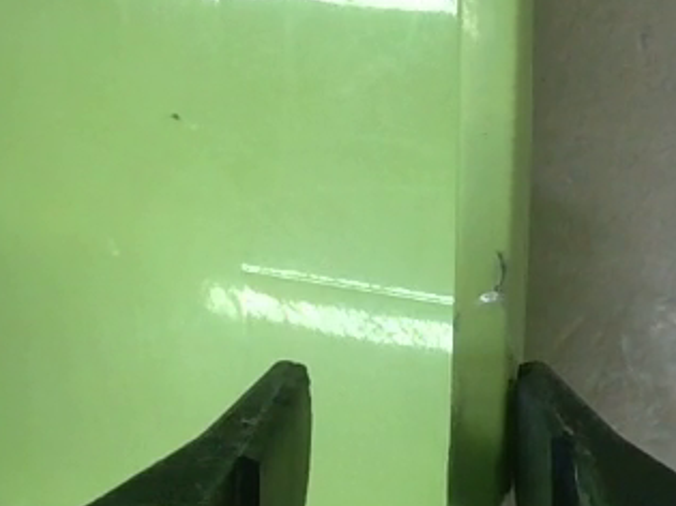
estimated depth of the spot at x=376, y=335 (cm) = 23.4
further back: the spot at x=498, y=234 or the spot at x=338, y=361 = spot at x=338, y=361
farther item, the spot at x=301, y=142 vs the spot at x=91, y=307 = spot at x=91, y=307
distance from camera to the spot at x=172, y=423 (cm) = 27.4
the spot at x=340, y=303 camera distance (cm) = 23.6
